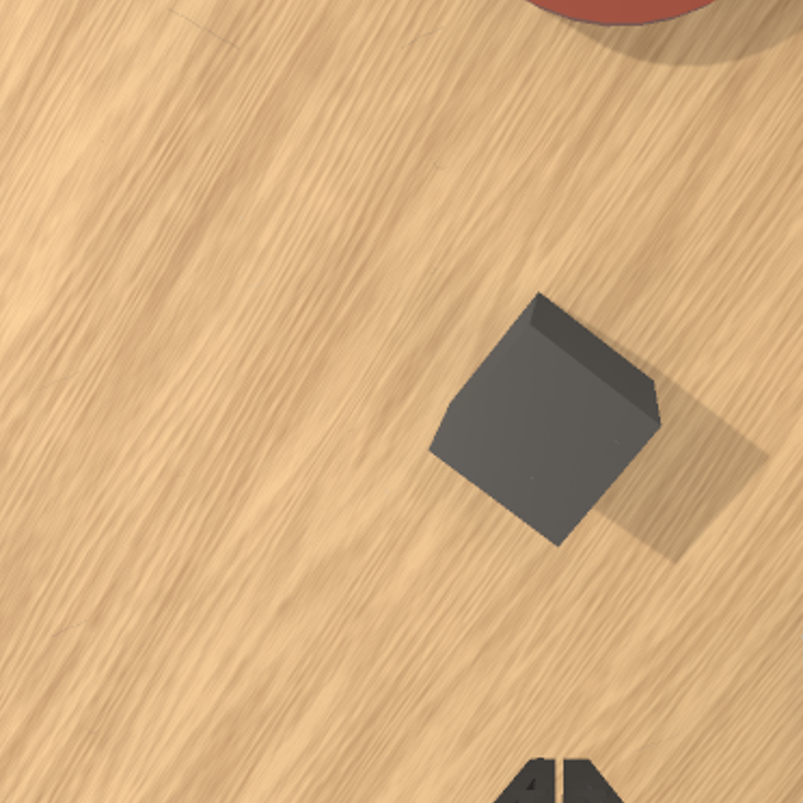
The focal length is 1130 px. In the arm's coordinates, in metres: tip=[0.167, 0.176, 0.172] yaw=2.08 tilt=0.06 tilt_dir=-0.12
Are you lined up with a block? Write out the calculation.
Block: pixel (549, 419)
Going straight down, the gripper lands at: (579, 457)
Error right in the picture: about -0.008 m
Error up in the picture: about 0.010 m
Picture right, in the arm's axes = (cos(yaw), sin(yaw)) = (cos(2.08), sin(2.08)) = (-0.487, 0.873)
Picture up, in the arm's axes = (-sin(yaw), cos(yaw)) = (-0.873, -0.487)
Move = error right * picture right + error up * picture up = -0.008 * (-0.487, 0.873) + 0.010 * (-0.873, -0.487) = (-0.005, -0.012) m
Target = tip + move = (0.167, 0.176) + (-0.005, -0.012) = (0.162, 0.164) m
Distance to move = sqrt((-0.005)^2 + (-0.012)^2) = 0.013 m
Lined up (within 0.02 m)? 0.013 < 0.02, so yes
